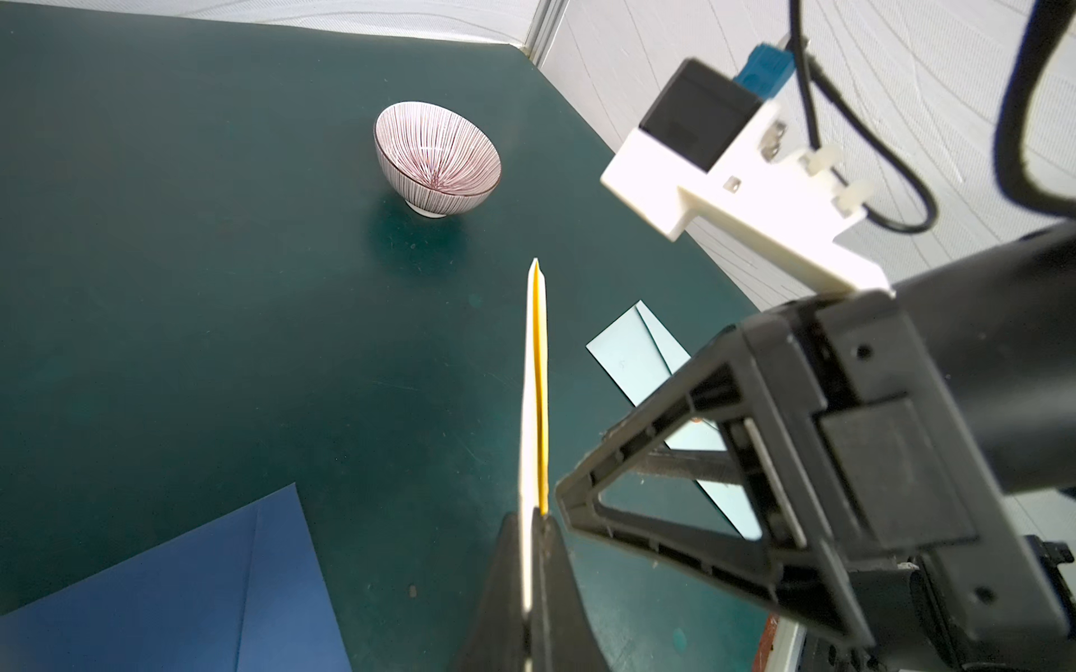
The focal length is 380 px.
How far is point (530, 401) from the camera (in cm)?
10.7
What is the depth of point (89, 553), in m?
0.17
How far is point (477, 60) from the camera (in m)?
0.56
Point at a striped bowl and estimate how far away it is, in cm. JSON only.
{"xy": [439, 159], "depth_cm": 37.6}
